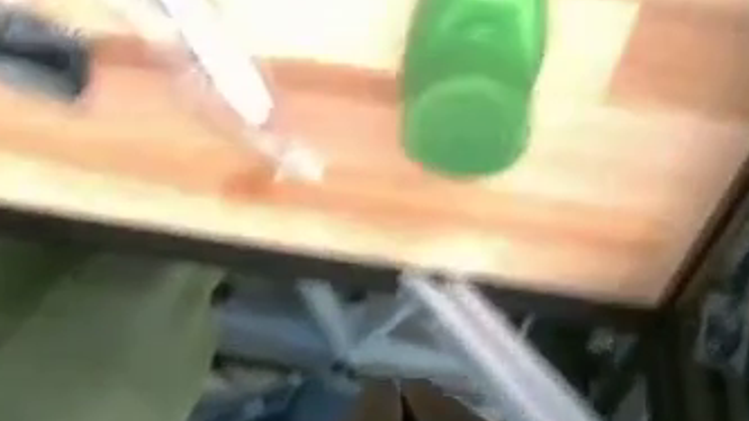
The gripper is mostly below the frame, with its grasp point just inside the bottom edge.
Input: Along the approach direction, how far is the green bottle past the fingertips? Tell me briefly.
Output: Roughly 37 millimetres ahead of the tips.
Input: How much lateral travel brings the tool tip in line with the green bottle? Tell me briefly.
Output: That's 14 millimetres to the right.
